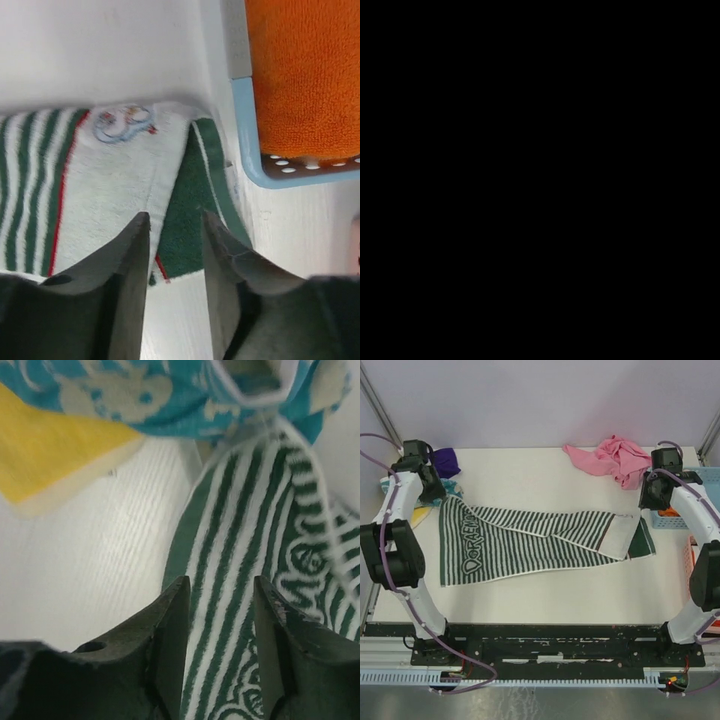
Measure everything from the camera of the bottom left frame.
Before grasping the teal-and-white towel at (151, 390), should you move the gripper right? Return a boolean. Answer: false
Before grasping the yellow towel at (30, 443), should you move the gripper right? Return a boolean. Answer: false
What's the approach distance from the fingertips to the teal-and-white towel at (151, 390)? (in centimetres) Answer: 10 centimetres
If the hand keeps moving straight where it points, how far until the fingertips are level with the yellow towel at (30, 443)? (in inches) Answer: 4 inches
